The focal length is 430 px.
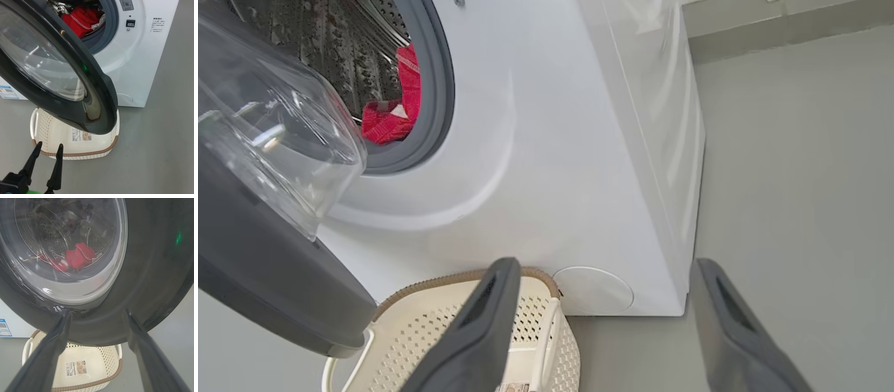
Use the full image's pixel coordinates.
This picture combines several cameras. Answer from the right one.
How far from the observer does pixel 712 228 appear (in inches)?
24.57

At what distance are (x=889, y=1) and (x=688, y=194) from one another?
0.64 metres

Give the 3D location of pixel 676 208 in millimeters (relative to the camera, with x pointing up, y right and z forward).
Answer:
(-15, 160, 512)

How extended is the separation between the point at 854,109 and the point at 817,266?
34.1 cm

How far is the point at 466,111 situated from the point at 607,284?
26.4 centimetres

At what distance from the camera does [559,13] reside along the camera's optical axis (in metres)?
0.31

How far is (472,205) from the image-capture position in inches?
19.59

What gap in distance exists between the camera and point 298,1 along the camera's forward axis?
618mm

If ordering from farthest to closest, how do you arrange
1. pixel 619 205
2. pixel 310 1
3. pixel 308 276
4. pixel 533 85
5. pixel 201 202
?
pixel 310 1 > pixel 619 205 > pixel 533 85 > pixel 308 276 > pixel 201 202

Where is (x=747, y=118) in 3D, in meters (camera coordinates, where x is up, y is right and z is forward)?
(0.147, 0.381, 0.777)

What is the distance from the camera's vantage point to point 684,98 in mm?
607

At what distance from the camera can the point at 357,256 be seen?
0.66 metres

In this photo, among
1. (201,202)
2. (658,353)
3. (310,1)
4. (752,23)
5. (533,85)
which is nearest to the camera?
(201,202)

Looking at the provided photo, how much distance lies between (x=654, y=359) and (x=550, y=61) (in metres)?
0.38

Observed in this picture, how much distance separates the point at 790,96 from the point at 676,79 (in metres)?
0.35

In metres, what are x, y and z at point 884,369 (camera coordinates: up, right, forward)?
(-0.175, 0.340, 0.391)

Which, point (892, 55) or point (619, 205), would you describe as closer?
point (619, 205)

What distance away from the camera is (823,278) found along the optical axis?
0.49 m

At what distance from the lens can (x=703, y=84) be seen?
932 millimetres

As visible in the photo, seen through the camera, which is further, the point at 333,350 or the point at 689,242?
the point at 689,242

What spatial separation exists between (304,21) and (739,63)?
2.734ft

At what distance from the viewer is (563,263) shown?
51.8cm

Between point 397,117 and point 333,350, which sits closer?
point 333,350
